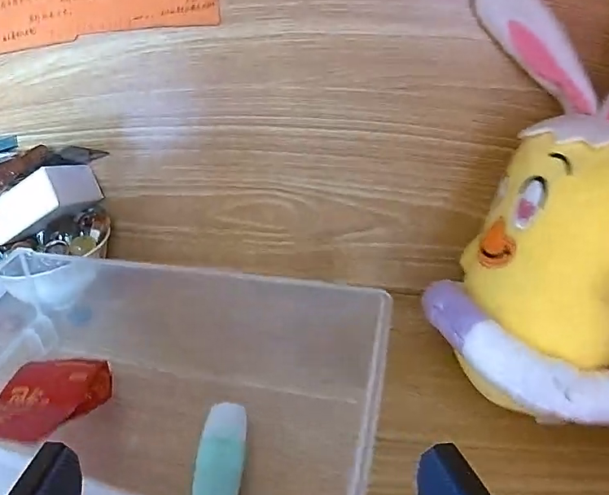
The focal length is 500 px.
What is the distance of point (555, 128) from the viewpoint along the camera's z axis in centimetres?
25.7

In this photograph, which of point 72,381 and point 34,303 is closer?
point 72,381

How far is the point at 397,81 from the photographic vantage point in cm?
33.8

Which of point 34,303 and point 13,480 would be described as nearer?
point 13,480

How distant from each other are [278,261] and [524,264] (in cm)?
22.1

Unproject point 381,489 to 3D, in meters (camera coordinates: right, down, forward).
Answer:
(0.044, 0.127, 0.244)

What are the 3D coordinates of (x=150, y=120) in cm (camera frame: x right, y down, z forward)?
(-11.9, -10.3, 37.9)

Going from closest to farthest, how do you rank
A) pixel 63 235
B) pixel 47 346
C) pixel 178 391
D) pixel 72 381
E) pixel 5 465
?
pixel 5 465 < pixel 72 381 < pixel 178 391 < pixel 47 346 < pixel 63 235

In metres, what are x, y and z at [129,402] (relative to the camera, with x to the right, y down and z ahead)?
(-0.110, 0.097, 0.295)

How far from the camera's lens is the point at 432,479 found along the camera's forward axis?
9.7 centimetres

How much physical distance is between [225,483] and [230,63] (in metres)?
0.281

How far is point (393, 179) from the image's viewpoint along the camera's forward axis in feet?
1.222

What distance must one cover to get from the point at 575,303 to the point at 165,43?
320 mm

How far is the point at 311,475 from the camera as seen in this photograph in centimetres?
25.1

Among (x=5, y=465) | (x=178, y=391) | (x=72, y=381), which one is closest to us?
(x=5, y=465)

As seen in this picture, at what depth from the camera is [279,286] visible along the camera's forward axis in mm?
285

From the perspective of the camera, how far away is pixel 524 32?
278 millimetres

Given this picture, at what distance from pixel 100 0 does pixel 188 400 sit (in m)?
0.304

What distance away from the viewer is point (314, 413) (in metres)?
0.292

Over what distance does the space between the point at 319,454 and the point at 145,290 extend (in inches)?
5.80

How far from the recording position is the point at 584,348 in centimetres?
21.9

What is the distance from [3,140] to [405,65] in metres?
0.336

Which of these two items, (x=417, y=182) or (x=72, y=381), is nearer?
(x=72, y=381)
